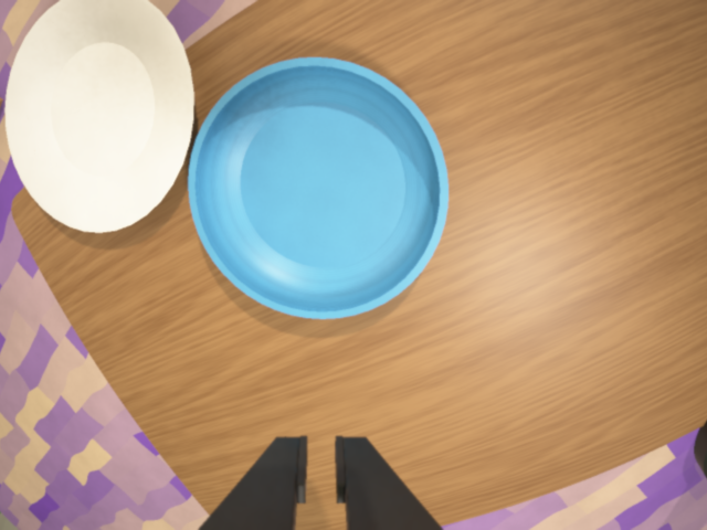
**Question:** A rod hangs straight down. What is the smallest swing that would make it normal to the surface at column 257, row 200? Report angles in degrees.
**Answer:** 0°

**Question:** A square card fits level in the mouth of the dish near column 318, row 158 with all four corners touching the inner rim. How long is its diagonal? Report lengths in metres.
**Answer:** 0.129 m

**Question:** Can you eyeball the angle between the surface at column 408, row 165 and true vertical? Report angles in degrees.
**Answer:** 63°

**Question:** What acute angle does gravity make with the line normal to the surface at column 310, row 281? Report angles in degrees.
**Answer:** 33°

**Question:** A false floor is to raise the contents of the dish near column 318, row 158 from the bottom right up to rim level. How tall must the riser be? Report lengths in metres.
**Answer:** 0.022 m

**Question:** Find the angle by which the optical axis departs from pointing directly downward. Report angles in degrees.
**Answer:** 20°

